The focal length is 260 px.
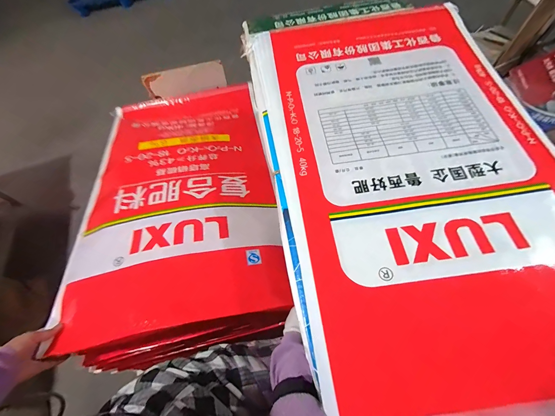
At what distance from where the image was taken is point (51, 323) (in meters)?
0.530

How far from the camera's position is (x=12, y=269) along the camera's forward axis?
4.273ft

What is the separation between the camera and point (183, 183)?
2.387ft

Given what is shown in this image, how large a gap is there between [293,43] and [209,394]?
0.819 meters

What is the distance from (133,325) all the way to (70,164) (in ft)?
4.551

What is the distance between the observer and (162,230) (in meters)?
0.628

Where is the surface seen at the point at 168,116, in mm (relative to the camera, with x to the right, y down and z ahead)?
(-410, -344, 990)

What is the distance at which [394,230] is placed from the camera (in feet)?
1.576

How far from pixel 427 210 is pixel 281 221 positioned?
27.4 cm

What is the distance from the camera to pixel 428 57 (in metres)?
0.674

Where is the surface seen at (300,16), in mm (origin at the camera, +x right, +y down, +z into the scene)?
(68, -569, 782)

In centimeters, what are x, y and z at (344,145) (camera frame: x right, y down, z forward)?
(14.5, -13.5, 57.2)

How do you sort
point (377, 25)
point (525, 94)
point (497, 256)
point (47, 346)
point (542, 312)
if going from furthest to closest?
point (525, 94) > point (377, 25) > point (47, 346) > point (497, 256) > point (542, 312)

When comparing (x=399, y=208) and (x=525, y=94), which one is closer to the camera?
(x=399, y=208)

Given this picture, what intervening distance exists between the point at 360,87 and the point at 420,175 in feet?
0.897

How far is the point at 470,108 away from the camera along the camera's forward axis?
59.2 centimetres

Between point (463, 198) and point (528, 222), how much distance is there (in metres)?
0.106

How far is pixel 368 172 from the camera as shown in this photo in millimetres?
537

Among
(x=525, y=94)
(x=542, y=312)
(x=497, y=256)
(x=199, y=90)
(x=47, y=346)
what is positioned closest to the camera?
(x=542, y=312)

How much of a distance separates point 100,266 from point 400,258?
621mm

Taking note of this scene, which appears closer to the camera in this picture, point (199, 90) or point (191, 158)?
point (191, 158)

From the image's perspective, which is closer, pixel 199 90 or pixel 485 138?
pixel 485 138

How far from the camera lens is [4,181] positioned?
1.335 m
